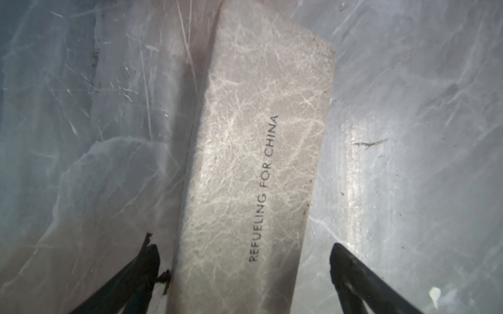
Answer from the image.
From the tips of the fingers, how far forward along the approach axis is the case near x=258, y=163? Roughly 0.5 inches.
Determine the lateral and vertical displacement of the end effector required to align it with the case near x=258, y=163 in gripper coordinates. Right: 0.2 inches, then up: 1.8 inches.
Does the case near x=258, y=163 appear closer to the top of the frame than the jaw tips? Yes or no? Yes.
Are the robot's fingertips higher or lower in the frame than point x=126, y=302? Higher.
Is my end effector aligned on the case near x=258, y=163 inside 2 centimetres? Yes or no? No.
